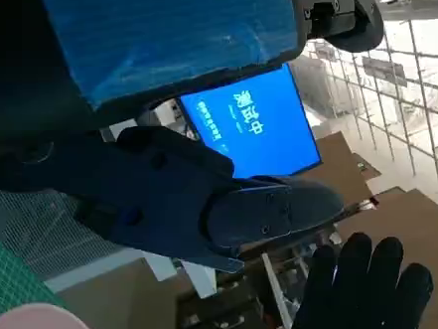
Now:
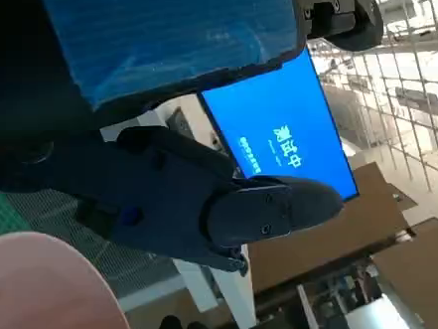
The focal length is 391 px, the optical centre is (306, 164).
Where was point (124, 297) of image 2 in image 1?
[78, 268]
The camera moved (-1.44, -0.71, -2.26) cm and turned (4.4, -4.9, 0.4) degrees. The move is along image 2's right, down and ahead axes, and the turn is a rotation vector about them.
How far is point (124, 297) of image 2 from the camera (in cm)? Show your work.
Match in image 1: (78, 268)
Lens distortion: small
Without the rotation = (78, 268) rotated by (-4.4, 4.9, -0.4) degrees = (117, 297)
Disparity in x = 117 − 124 = -7 px, too small to triangulate
Estimated depth ≈ 124.6 cm
